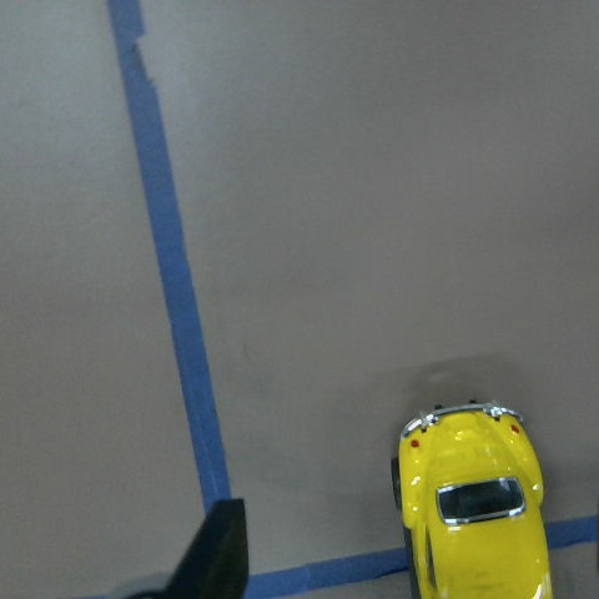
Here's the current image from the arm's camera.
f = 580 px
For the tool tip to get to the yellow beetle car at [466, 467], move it 0.017 m right, 0.002 m up and 0.023 m forward.
